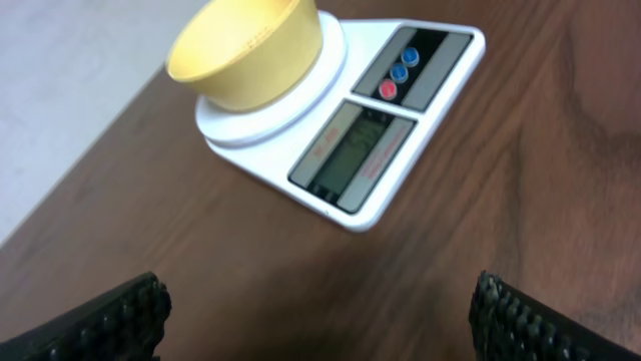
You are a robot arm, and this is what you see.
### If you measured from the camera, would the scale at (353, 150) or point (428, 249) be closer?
For the scale at (353, 150) versus point (428, 249), closer to the camera is point (428, 249).

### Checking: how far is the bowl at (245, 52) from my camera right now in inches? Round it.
Relative to the camera, the bowl at (245, 52) sits at a depth of 7 in.

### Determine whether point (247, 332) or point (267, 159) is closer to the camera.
In this photo, of point (247, 332) and point (267, 159), the one closer to the camera is point (247, 332).

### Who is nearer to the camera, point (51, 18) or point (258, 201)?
Of point (51, 18) and point (258, 201), the shallower in depth is point (258, 201).

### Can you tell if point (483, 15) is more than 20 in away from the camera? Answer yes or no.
no

